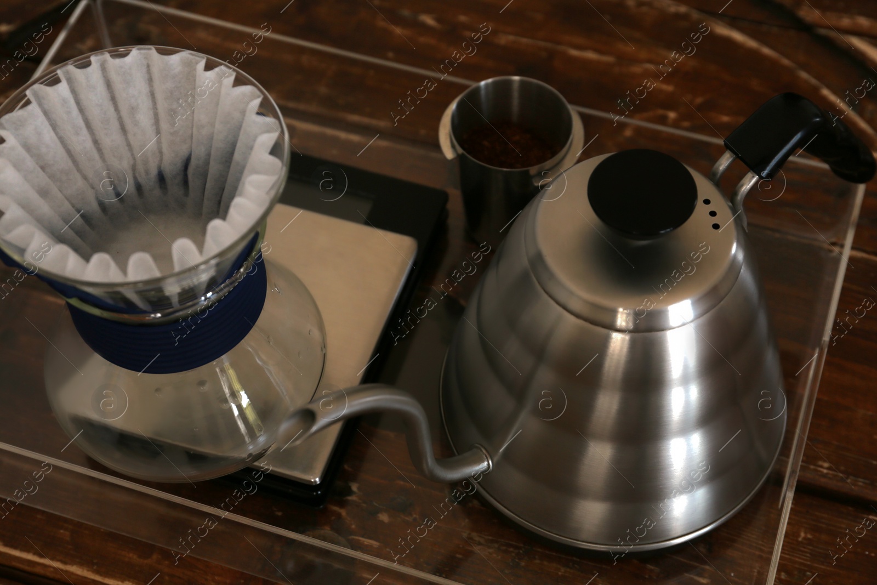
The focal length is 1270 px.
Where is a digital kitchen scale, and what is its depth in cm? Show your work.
Pixel: (348, 288)
Edge pixels: (309, 504), (366, 172)
Apparent size = √((366 − 309)² + (504 − 172)²) = 337 px
Physical size ≈ 16.9 cm
Depth = focal length × physical size ÷ apparent size = 1270 × 16.9 ÷ 337 = 63.7 cm
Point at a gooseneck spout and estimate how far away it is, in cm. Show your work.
Pixel: (384, 403)
Edge pixels: (295, 410), (489, 461)
Apparent size = √((489 − 295)² + (461 − 410)²) = 201 px
Physical size ≈ 7.7 cm
Depth = focal length × physical size ÷ apparent size = 1270 × 7.7 ÷ 201 = 48.7 cm
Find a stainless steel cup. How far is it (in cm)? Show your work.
Pixel: (496, 181)
Edge pixels: (472, 236), (535, 80)
Apparent size = √((535 − 472)² + (236 − 80)²) = 168 px
Physical size ≈ 8.5 cm
Depth = focal length × physical size ÷ apparent size = 1270 × 8.5 ÷ 168 = 64.3 cm
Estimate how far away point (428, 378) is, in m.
0.61
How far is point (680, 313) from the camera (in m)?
0.48
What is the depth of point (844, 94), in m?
0.72
